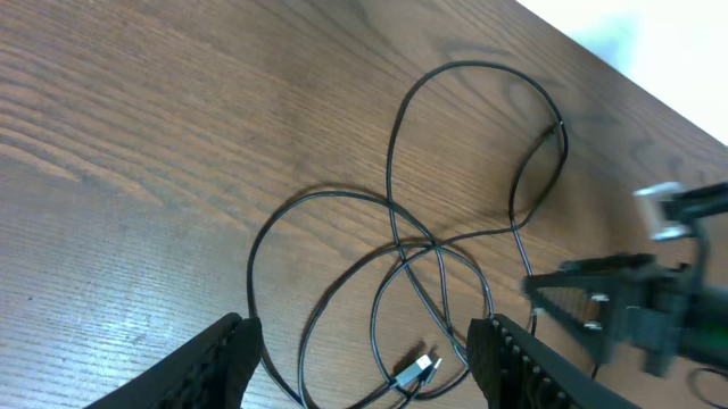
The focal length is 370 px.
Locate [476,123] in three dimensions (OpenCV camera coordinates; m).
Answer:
(0.124, -0.093, 0.421)

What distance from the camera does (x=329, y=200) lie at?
1.176 feet

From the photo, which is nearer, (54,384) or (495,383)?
(495,383)

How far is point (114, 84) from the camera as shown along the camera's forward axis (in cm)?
29.3

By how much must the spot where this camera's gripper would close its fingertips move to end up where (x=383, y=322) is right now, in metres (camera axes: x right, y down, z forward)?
(0.018, 0.087, 0.285)

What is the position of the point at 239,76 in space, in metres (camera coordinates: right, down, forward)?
(-0.113, -0.114, 0.327)

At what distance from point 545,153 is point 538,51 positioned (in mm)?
127

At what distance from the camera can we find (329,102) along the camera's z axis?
0.358 metres

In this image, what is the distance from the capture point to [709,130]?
0.584 meters

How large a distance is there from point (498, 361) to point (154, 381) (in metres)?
0.070

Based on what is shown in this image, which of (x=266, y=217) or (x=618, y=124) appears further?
(x=618, y=124)

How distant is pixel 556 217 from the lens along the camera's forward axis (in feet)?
1.534

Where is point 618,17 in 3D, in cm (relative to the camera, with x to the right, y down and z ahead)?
(29.3, -21.9, 42.7)

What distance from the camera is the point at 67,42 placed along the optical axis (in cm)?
28.2

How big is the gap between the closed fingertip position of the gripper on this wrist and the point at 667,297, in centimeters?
24.6

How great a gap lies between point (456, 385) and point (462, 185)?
0.224m

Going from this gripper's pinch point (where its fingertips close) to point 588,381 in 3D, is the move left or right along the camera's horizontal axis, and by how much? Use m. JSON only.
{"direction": "right", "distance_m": 0.038}

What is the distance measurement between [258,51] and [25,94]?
177 millimetres

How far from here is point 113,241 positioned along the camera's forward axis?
0.962 feet

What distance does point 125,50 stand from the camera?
0.971 ft

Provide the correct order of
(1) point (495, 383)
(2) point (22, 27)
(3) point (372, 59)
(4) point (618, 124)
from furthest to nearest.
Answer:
1. (4) point (618, 124)
2. (3) point (372, 59)
3. (2) point (22, 27)
4. (1) point (495, 383)

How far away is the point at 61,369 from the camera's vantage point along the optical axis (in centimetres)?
28.2

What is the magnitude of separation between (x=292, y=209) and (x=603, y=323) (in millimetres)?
262

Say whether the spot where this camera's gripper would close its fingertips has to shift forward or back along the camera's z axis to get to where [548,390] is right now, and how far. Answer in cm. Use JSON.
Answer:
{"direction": "back", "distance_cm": 3.2}

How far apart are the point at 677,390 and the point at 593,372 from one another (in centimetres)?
19.3

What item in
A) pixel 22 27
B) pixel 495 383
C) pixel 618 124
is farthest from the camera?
pixel 618 124

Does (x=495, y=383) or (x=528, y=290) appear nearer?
(x=495, y=383)
